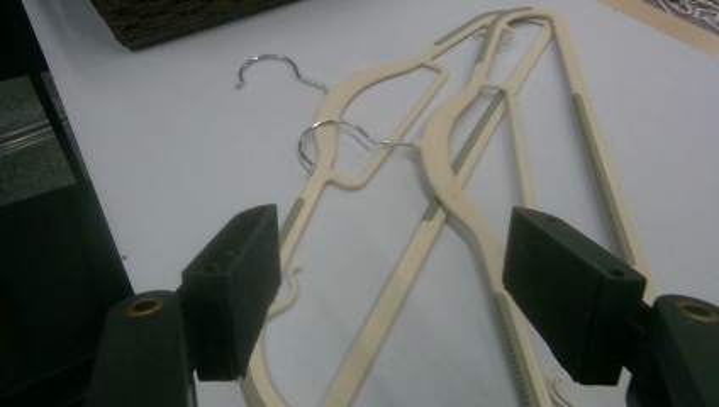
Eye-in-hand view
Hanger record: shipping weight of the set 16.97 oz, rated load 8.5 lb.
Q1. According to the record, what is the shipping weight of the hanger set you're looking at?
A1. The shipping weight of the hanger set is 16.97 oz.

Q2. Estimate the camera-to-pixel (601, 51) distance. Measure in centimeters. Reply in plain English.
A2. Its depth is about 33.6 cm.

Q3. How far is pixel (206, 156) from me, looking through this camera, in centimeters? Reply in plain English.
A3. Pixel (206, 156) sits about 25.2 cm away.

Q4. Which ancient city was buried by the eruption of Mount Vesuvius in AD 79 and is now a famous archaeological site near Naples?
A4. The city was Pompeii.

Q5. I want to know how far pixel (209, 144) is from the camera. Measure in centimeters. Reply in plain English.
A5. Estimated at 25.9 cm.

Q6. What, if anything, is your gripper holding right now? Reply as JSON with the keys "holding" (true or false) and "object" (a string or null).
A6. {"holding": false, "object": null}

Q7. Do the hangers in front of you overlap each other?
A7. Yes, they overlap.

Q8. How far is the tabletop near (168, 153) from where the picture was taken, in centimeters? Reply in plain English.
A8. I'd say 25.3 cm.

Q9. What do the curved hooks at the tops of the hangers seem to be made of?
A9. Shiny metal

